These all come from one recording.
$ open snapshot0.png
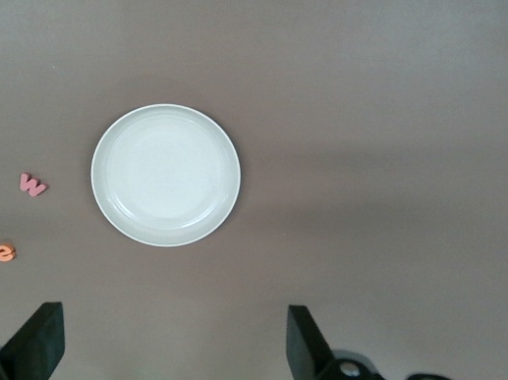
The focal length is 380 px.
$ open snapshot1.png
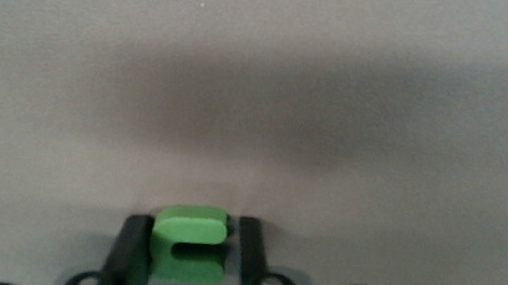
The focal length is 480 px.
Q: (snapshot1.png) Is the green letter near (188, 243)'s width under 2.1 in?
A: Yes
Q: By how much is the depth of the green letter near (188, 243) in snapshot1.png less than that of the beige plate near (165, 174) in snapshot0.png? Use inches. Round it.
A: 14
